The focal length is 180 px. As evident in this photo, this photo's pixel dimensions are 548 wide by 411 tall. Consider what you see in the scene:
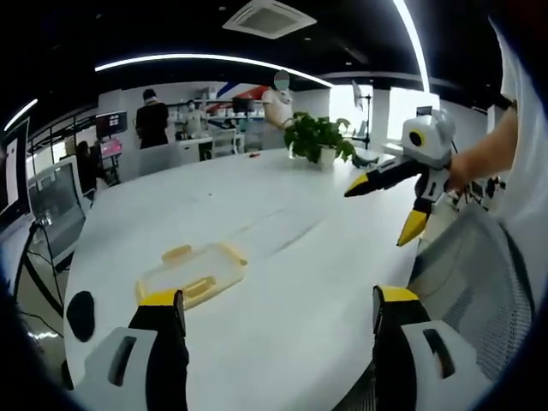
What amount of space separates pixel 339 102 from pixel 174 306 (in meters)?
5.983

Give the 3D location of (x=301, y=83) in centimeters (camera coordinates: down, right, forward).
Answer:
(-422.3, 79.6, 518.6)

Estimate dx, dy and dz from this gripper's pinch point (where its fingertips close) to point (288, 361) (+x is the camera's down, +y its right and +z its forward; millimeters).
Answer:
(130, 15, 29)

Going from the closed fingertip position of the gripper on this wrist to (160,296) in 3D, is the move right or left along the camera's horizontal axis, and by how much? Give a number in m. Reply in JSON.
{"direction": "left", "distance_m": 0.064}

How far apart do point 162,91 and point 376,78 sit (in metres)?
5.911

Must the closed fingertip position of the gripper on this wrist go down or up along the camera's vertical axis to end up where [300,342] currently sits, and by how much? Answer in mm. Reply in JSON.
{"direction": "down", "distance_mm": 117}

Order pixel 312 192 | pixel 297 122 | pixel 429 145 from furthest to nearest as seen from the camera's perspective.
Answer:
pixel 297 122 → pixel 312 192 → pixel 429 145

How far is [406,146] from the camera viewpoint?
217 mm

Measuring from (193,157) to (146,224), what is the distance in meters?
2.567

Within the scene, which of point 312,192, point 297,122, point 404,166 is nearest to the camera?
point 404,166

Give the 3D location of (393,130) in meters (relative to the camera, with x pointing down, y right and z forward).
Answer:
(-2.129, 3.221, 4.038)

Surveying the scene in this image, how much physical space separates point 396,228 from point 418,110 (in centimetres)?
439.0

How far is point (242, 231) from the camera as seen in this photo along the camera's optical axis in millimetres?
396

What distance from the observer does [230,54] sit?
9.491ft

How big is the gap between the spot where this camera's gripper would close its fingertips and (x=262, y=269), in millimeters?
184

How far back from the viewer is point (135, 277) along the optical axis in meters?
0.240

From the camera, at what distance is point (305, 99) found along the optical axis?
542.8 centimetres

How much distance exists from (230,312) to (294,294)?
0.098 m

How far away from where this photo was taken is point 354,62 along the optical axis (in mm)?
3504

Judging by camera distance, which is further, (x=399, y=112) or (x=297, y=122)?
(x=399, y=112)

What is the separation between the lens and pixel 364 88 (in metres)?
4.162

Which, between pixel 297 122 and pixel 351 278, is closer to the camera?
pixel 351 278

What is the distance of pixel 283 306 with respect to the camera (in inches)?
9.09

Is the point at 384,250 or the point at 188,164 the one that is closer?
the point at 384,250

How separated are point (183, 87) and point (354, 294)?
532.4 centimetres

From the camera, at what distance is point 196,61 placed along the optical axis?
295.8 centimetres

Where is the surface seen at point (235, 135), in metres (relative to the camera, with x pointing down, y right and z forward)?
(-1.228, -0.742, 2.935)
